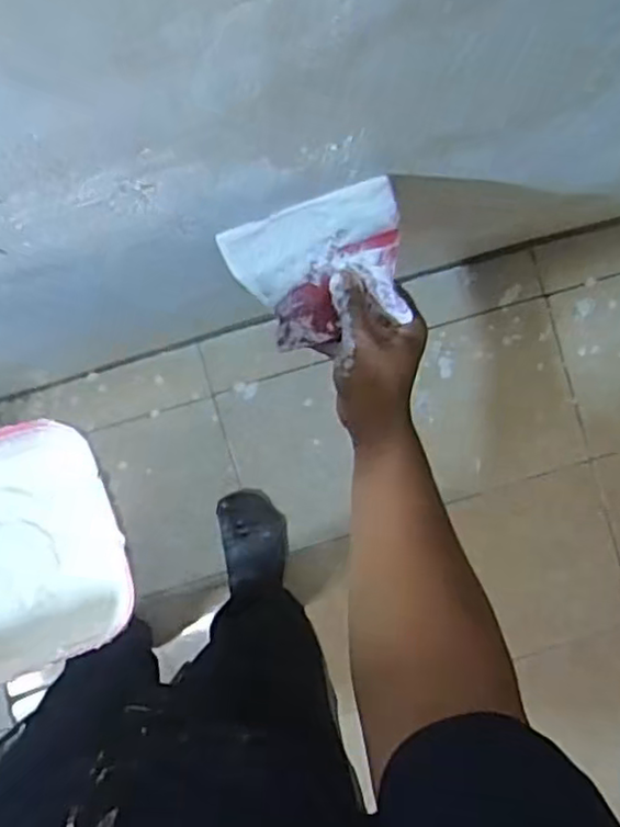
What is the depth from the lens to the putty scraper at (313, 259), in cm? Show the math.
Opposite edges: (226, 265), (398, 202)
True size parallel to the image plane: about 13.1 cm
Size in the image = sqrt((398 - 226)^2 + (265 - 202)^2) = 183 px
Focal length: about 720 px
Distance from the camera = focal length * true size / size in the image = 720 * 13.1 / 183 = 51.5 cm
